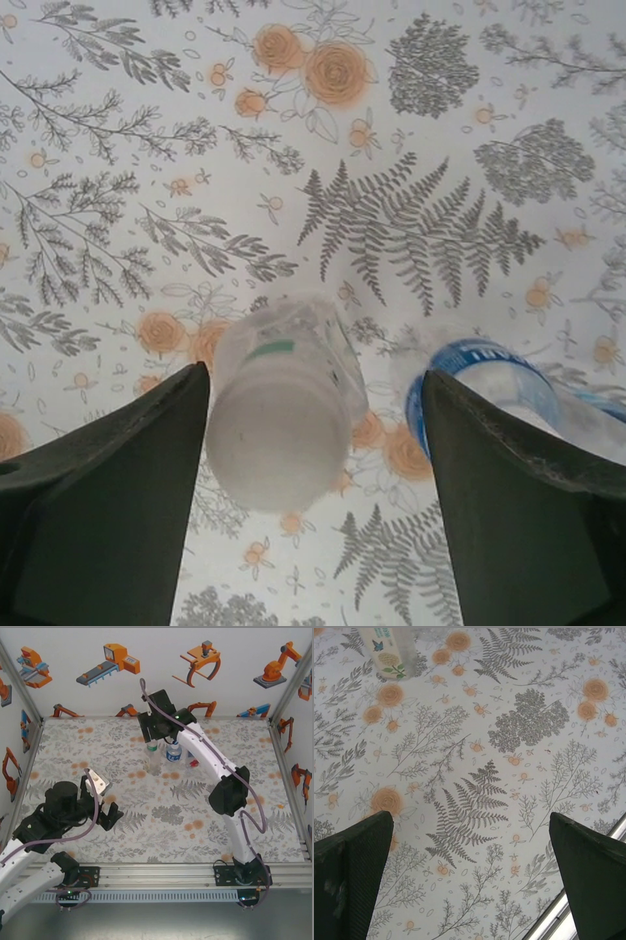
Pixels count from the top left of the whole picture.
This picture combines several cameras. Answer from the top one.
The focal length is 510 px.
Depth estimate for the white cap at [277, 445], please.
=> 15.0cm.
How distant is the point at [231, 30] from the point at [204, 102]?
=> 4.8cm.
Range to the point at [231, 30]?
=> 32.7cm.
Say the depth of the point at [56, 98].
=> 33.6cm.
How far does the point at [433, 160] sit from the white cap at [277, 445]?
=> 24.1cm.
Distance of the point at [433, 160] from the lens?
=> 32.8cm.
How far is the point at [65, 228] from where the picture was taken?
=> 34.2cm.
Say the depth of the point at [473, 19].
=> 31.9cm.
